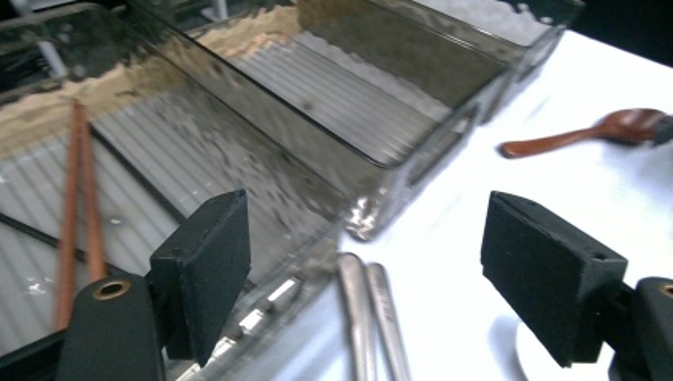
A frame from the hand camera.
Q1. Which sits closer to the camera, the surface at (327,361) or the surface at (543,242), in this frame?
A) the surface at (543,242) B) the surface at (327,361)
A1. A) the surface at (543,242)

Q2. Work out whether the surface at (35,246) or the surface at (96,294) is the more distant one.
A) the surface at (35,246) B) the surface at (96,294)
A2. A) the surface at (35,246)

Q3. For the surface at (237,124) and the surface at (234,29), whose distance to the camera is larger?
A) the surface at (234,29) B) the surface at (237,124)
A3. A) the surface at (234,29)

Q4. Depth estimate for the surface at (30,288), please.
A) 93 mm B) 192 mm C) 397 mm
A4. B) 192 mm

